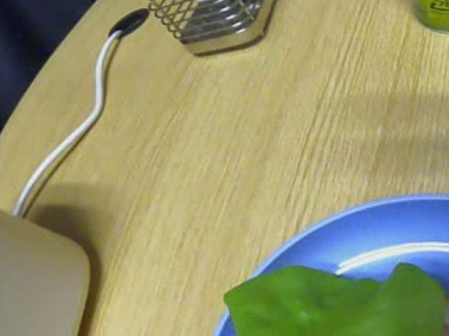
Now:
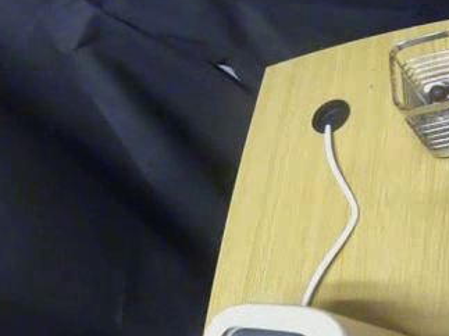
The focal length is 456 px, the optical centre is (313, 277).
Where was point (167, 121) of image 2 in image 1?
[20, 37]
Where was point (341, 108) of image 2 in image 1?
[142, 16]
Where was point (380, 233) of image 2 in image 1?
[109, 134]
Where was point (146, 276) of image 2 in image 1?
out of view
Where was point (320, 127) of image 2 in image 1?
[113, 32]
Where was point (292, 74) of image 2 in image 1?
out of view
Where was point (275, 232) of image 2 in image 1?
[32, 136]
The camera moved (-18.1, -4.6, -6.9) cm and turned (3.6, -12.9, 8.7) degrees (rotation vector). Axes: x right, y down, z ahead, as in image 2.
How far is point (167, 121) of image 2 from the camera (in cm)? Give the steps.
Match in image 1: (20, 37)
Lens distortion: too large to triangulate
Depth ≈ 83.2 cm
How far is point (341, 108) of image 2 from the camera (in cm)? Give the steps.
Match in image 1: (142, 16)
Lens distortion: too large to triangulate
Depth ≈ 54.4 cm
